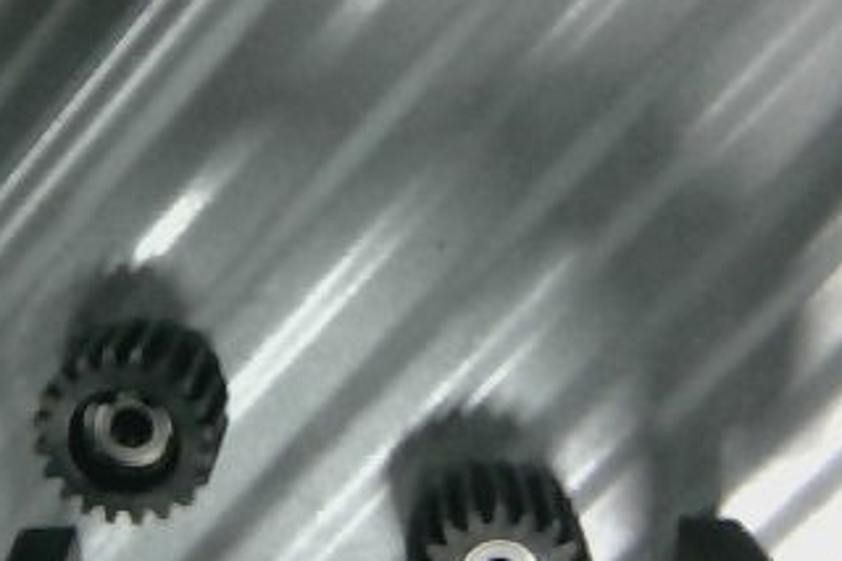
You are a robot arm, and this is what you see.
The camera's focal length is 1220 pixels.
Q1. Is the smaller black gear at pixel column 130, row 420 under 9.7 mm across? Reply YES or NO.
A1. NO

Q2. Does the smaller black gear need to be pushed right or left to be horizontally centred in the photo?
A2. right

